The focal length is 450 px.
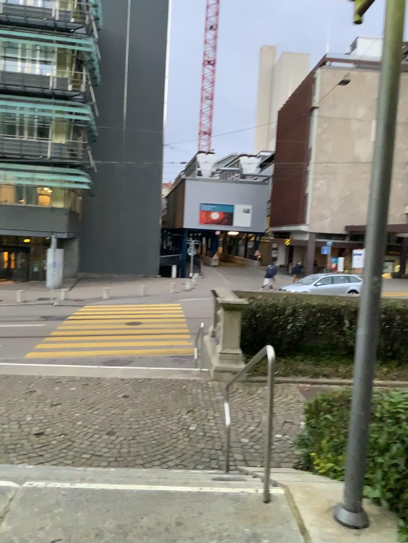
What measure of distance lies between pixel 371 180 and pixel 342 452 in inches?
94.5

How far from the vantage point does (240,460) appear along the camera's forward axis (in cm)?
472

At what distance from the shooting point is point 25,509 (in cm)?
261

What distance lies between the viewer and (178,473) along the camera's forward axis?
10.5ft

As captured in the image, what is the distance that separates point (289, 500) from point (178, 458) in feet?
6.12

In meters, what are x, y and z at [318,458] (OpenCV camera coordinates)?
(0.99, 1.65, 3.86)

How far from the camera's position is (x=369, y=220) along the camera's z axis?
8.38 feet

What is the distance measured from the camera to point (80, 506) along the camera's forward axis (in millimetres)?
2658

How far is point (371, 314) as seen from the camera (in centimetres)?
259

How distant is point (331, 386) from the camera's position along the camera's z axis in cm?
450

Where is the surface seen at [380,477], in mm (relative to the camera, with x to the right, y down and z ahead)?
(1179, 1411, 3008)

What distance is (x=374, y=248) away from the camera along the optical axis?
8.38 feet

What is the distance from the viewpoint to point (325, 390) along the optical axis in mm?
4512

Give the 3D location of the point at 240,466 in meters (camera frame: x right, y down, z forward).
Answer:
(0.38, 2.06, 4.62)
